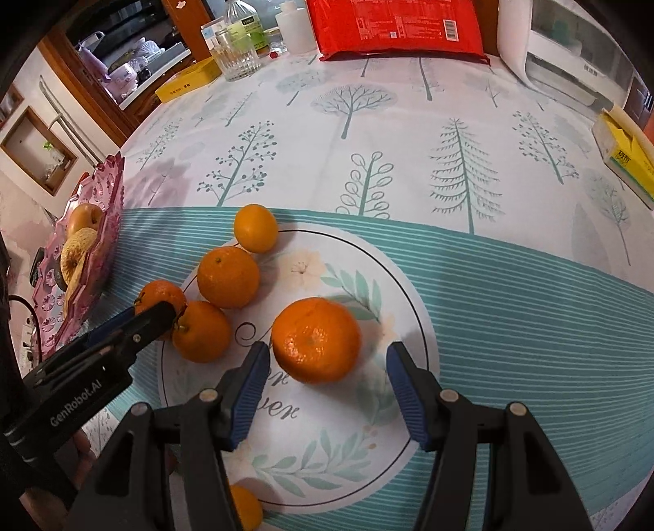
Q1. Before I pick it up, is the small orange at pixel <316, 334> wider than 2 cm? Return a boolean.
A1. True

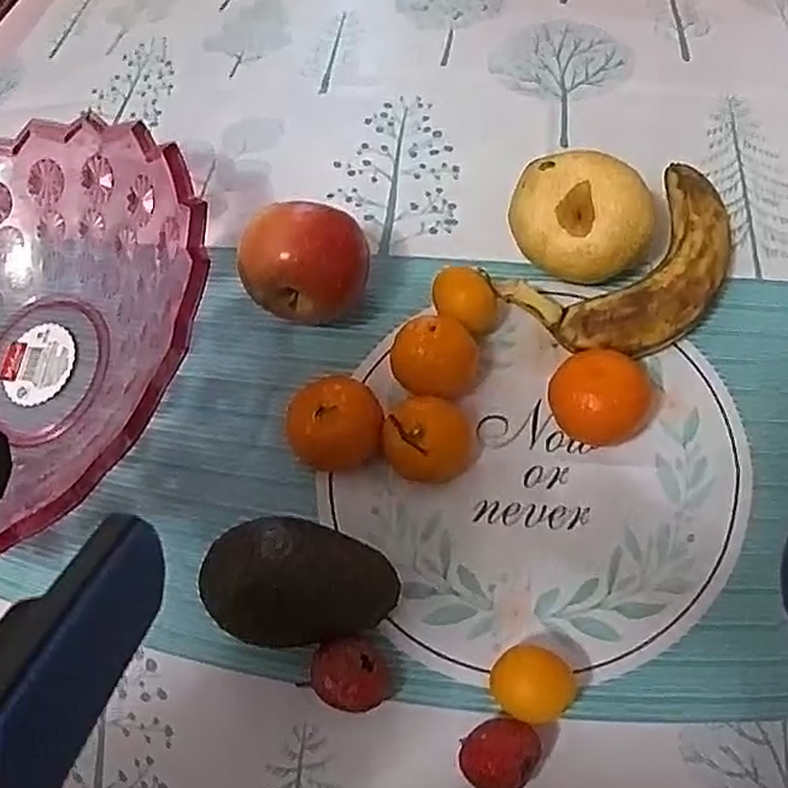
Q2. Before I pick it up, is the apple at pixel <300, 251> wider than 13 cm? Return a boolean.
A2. False

